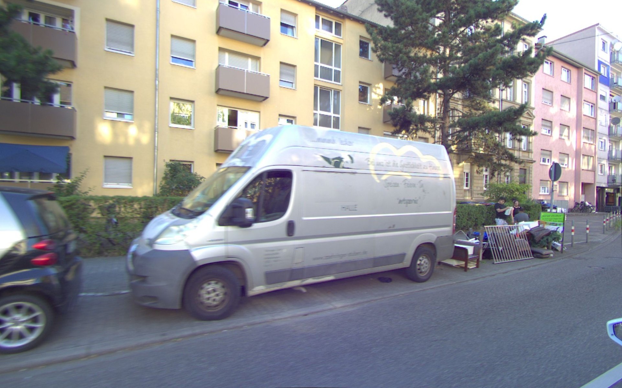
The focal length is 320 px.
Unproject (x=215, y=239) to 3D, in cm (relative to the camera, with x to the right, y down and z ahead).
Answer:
(-121, 55, 401)

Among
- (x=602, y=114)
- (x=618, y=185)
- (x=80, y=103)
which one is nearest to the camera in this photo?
(x=80, y=103)

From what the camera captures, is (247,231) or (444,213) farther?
(444,213)

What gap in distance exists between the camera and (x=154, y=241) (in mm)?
4010

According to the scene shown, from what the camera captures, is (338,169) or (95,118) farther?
(95,118)

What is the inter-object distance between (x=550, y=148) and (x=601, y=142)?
12.1 metres

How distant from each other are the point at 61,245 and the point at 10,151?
34.9 feet

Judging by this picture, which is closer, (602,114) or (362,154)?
(362,154)

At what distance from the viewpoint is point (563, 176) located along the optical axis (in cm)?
3393

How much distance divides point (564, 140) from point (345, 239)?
3964 cm

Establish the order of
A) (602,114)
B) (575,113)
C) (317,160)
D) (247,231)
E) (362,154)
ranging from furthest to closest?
(602,114), (575,113), (362,154), (317,160), (247,231)

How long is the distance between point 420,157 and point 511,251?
5491 mm

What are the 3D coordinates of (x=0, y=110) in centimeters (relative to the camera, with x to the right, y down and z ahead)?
(-1077, -277, 1115)

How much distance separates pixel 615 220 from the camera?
21.6 metres

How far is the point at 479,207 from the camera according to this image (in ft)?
47.0

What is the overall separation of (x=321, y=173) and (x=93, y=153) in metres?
12.4

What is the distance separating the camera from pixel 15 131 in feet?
38.7

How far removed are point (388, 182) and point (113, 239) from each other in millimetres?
6271

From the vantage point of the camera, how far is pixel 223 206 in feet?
13.3

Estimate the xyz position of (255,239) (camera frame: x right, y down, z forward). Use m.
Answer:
(-0.74, 0.59, 4.32)

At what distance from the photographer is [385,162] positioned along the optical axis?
221 inches

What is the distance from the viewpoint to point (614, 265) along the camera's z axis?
780 centimetres

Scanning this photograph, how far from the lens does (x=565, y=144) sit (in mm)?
33982
